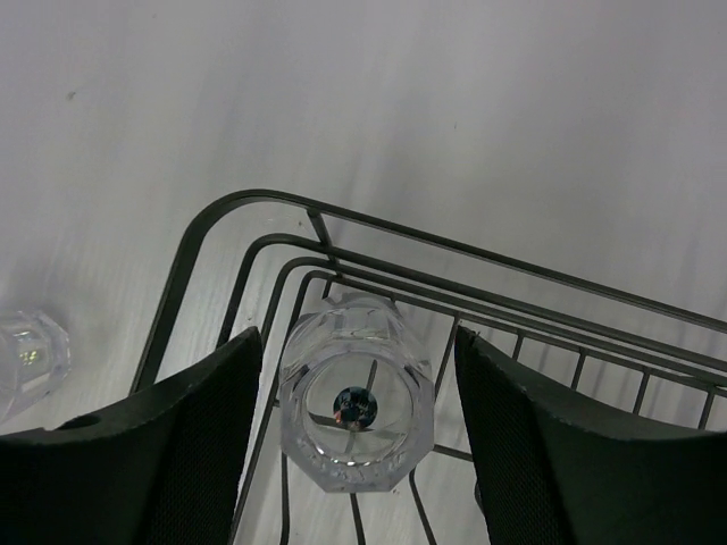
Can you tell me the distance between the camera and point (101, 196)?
0.221 m

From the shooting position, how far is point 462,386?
13.3cm

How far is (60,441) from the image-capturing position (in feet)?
0.186

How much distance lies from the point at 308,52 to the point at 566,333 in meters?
0.189

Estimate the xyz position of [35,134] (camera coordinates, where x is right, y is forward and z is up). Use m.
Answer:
(-0.163, 0.220, 0.070)

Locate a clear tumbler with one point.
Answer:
(357, 404)

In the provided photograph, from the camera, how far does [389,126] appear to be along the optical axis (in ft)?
0.720

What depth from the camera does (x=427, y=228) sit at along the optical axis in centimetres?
22.0

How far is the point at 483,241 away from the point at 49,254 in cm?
21.8

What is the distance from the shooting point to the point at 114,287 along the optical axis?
0.727ft

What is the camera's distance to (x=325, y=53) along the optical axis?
0.219 meters

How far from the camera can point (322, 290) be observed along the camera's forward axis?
0.724 feet

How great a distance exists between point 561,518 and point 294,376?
7.8cm

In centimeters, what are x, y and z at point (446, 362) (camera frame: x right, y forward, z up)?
(4.2, 21.8, -4.4)

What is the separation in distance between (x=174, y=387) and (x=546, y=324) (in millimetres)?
183
